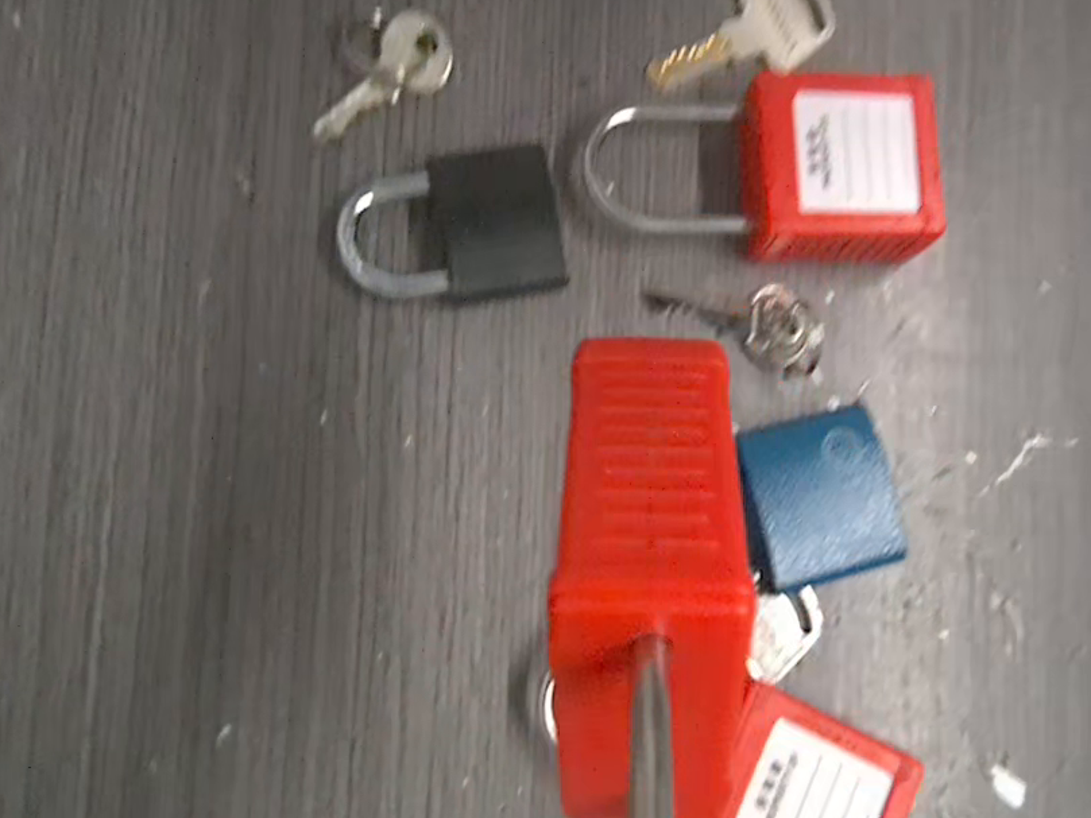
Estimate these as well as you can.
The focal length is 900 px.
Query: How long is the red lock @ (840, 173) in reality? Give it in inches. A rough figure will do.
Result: About 3 in.
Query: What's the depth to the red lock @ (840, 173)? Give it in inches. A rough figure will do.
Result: Close to 8 in.
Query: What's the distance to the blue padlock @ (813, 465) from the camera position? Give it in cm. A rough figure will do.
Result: Looks like 21 cm.
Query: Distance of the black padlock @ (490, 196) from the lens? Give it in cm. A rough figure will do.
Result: Estimated at 21 cm.
